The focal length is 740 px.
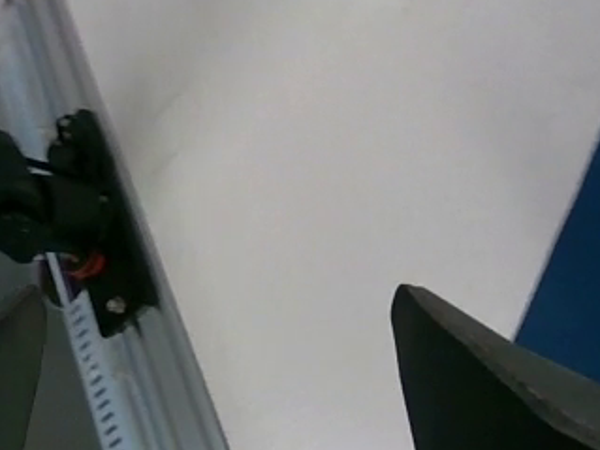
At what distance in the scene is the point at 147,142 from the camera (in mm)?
592

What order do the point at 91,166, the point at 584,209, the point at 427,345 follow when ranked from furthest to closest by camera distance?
1. the point at 91,166
2. the point at 584,209
3. the point at 427,345

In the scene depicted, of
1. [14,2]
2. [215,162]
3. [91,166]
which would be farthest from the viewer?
[14,2]

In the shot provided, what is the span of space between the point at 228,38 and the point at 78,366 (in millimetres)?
305

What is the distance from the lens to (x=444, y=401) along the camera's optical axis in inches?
4.78

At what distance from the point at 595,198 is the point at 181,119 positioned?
314 mm

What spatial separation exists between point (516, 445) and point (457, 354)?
23 millimetres

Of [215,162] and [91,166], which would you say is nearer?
[215,162]

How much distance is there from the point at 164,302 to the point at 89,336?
97 millimetres

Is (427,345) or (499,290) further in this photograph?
(499,290)

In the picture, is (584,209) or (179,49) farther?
(179,49)

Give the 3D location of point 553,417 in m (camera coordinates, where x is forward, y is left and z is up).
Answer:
(0.087, -0.029, -0.022)

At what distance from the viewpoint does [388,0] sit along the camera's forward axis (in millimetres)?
457

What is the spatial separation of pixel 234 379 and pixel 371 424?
0.11 metres

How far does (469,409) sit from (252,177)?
41.4cm

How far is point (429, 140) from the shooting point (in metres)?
0.43

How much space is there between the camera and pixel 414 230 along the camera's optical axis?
0.43m

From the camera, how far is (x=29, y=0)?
0.72 meters

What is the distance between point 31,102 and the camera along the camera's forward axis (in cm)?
69.8

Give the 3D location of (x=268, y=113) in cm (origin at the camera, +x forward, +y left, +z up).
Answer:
(51.1, 2.3, 7.7)

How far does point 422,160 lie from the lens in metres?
0.43

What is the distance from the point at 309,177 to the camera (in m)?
0.48

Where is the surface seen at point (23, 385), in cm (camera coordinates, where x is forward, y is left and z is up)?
(13.1, 5.1, -2.9)
